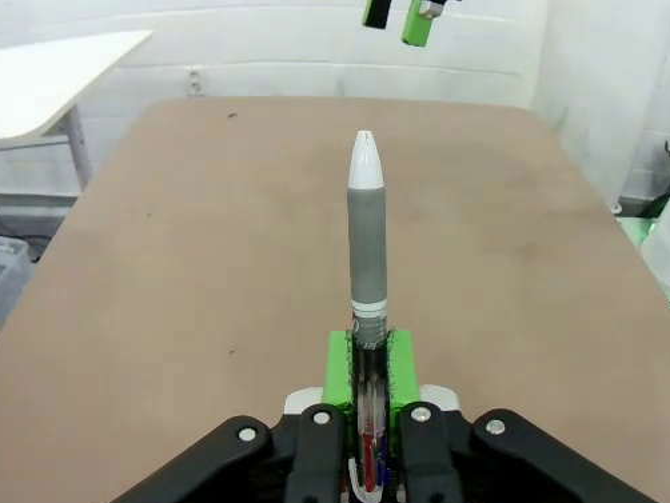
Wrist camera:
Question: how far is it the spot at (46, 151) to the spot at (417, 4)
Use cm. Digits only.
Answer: 198.5

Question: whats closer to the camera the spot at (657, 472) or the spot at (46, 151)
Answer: spot at (657, 472)

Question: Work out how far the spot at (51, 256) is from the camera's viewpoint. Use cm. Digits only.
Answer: 40.4

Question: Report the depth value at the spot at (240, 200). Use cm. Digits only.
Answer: 47.9

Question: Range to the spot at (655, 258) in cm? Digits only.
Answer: 58.2

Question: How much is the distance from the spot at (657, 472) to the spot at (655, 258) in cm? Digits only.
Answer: 43.4

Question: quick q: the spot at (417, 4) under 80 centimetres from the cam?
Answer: Yes.

